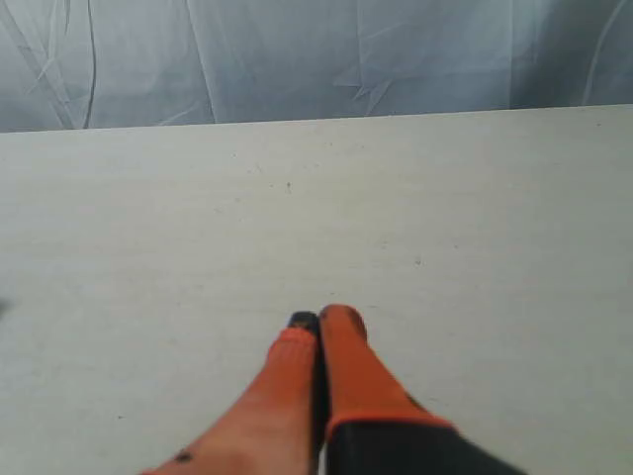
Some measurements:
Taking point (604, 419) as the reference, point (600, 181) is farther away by 8 inches.
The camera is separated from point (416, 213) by 18 inches.
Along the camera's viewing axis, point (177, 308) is 15 inches out.
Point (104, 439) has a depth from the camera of 12 inches.
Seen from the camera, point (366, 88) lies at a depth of 29 inches.
